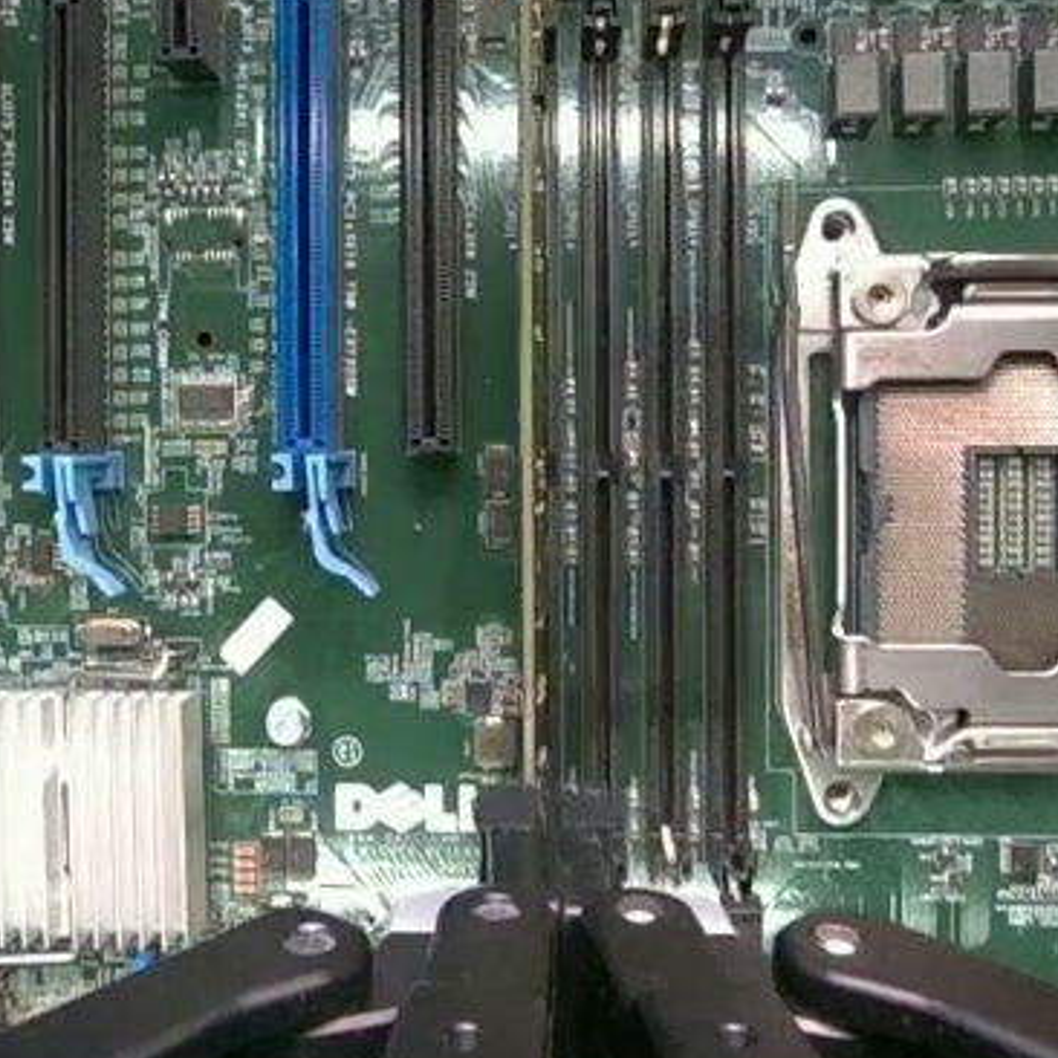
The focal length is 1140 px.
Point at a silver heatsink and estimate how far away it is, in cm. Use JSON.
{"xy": [67, 799], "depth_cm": 18.6}
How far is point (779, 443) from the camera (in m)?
0.186
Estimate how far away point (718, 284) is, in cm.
18.6
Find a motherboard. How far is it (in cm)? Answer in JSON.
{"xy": [570, 273], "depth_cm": 18.8}
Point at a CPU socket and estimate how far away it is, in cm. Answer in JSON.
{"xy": [1018, 432], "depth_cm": 18.2}
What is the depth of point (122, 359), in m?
0.196
